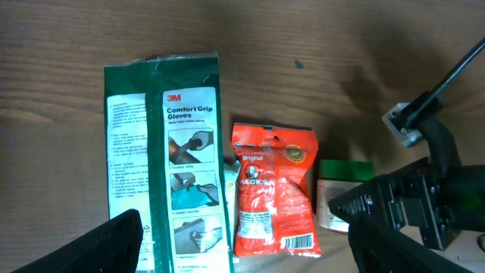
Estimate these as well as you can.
Determine whether the red snack bag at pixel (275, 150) is positioned to the right of the gripper in the frame.
1. No 2. Yes
2.

Is the gripper's aim off the green packet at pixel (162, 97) by no more than 4.2 centimeters?
1. No 2. Yes
1.

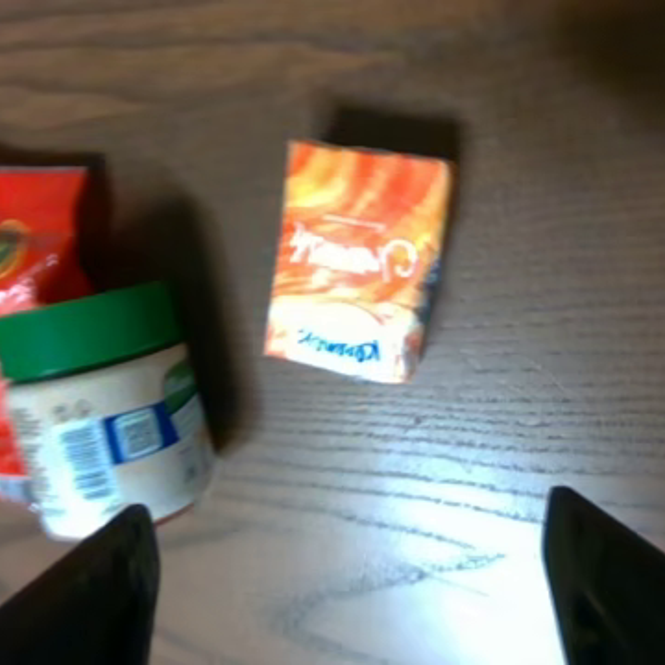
Determine whether the barcode at pixel (80, 440) is positioned to the right of the gripper in the frame.
1. Yes 2. No
2.

Is the gripper's aim off the orange tissue pack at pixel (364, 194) by no more than 2 centimeters?
1. No 2. Yes
1.

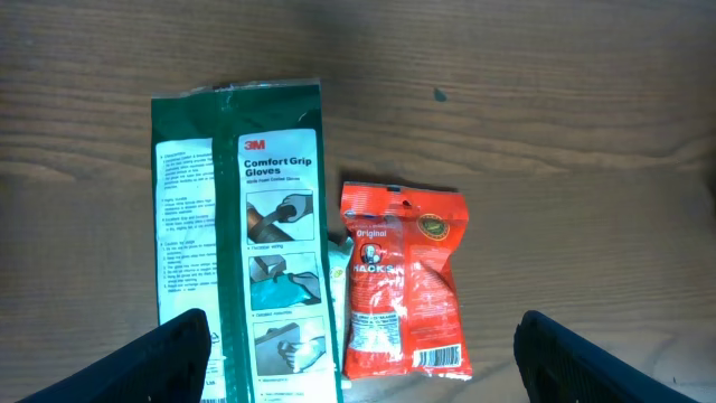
Determine whether the red snack packet at pixel (406, 223) is positioned to the right of the gripper in the frame.
1. No 2. Yes
2.

